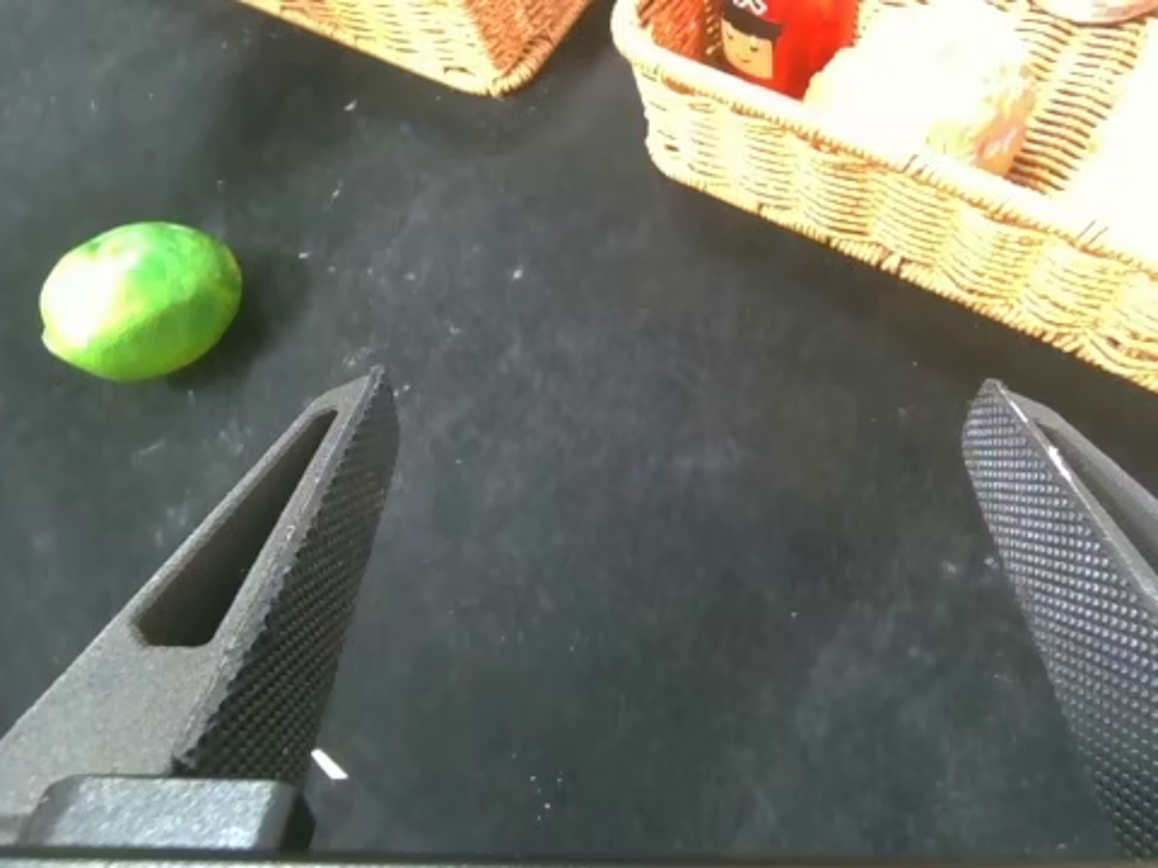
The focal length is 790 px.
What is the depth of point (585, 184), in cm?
35.6
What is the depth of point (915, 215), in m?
0.265
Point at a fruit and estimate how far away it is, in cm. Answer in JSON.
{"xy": [141, 300], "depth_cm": 32.7}
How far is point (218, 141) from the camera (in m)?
0.429
